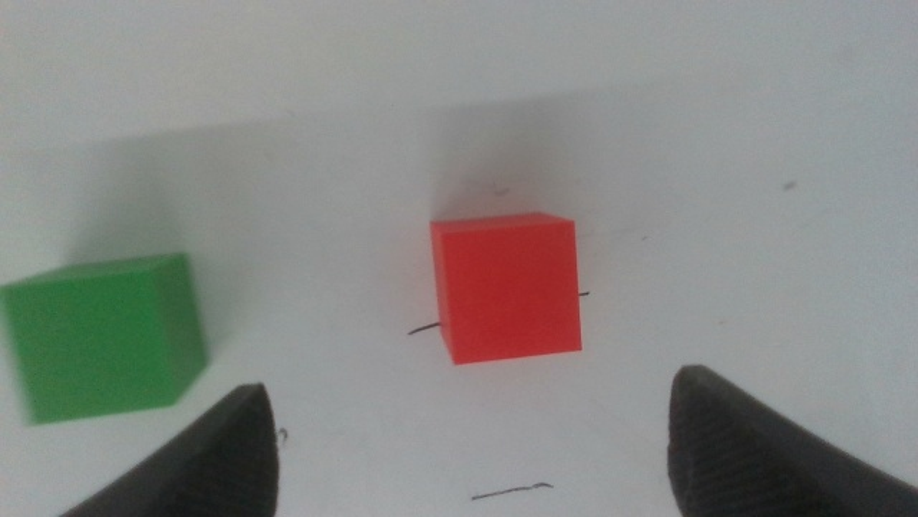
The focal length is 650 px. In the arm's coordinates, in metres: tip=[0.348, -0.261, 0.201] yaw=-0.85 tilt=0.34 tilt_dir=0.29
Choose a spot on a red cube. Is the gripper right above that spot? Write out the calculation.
Red cube: pixel (505, 287)
Spot straight below the gripper: (419, 303)
Gap right in the image ≈ 0.023 m
Gap up in the image ≈ 0.014 m
Image right, in the arm's axes = (cos(yaw), sin(yaw)) = (cos(-0.85), sin(-0.85)) = (0.660, -0.751)
Image up, in the arm's axes = (-sin(yaw), cos(yaw)) = (0.751, 0.660)
Move = gap right × image right + gap up × image up = 0.023 × (0.660, -0.751) + 0.014 × (0.751, 0.660) = (0.026, -0.008) m
Target = tip + move = (0.348, -0.261) + (0.026, -0.008) = (0.374, -0.269) m
Distance to move = √(0.026² + (-0.008)²) = 0.027 m
Lined up (within 0.02 m)? 0.027 ≥ 0.02, so no
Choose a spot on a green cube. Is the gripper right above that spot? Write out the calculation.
Green cube: pixel (99, 335)
Spot straight below the gripper: (419, 303)
Gap right in the image ≈ -0.110 m
Gap up in the image ≈ 0.002 m
Image right, in the arm's axes = (cos(yaw), sin(yaw)) = (cos(-0.85), sin(-0.85)) = (0.660, -0.751)
Image up, in the arm's axes = (-sin(yaw), cos(yaw)) = (0.751, 0.660)
Move = gap right × image right + gap up × image up = -0.110 × (0.660, -0.751) + 0.002 × (0.751, 0.660) = (-0.071, 0.084) m
Target = tip + move = (0.348, -0.261) + (-0.071, 0.084) = (0.277, -0.177) m
Distance to move = √((-0.071)² + 0.084²) = 0.110 m
Lined up (within 0.02 m)? 0.110 ≥ 0.02, so no
